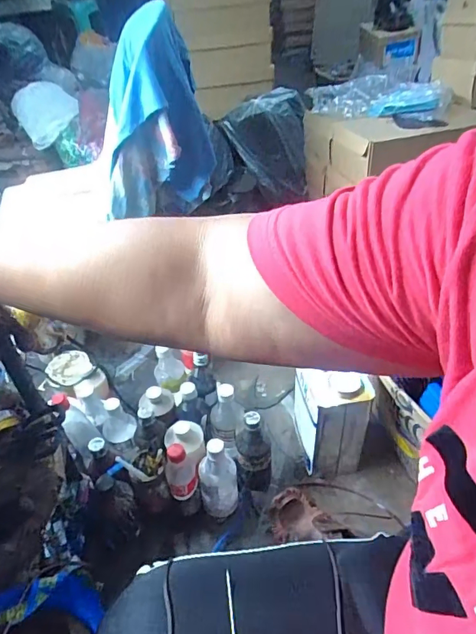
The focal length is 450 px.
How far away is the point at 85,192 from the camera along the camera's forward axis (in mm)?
1252

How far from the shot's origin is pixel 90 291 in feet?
0.997

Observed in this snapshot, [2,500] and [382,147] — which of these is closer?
[2,500]

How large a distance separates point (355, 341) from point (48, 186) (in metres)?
1.194

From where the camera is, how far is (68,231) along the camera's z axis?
4.371 feet

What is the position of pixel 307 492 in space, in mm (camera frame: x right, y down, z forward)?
(135, 340, 877)

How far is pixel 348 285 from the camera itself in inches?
9.05

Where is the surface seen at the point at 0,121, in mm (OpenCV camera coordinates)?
(-881, -726, 1659)

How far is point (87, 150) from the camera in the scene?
5.500 feet

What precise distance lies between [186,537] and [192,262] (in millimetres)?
700

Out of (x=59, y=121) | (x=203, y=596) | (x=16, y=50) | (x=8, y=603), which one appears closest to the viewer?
(x=203, y=596)

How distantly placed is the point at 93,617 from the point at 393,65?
2.205m

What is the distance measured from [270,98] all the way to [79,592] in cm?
166.0

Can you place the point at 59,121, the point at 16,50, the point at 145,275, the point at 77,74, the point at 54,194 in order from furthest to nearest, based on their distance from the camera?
1. the point at 77,74
2. the point at 16,50
3. the point at 59,121
4. the point at 54,194
5. the point at 145,275

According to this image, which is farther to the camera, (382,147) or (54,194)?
(54,194)

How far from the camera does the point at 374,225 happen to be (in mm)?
220

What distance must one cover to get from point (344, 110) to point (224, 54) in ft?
2.416

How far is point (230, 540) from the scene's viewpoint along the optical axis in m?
0.824

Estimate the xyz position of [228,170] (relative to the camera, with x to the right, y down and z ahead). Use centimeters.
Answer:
(-3.5, -52.3, 161.0)

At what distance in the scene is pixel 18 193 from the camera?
121.9cm

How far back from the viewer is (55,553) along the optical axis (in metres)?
0.754

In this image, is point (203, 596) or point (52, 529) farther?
point (52, 529)

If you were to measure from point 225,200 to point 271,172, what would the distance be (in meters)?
0.223
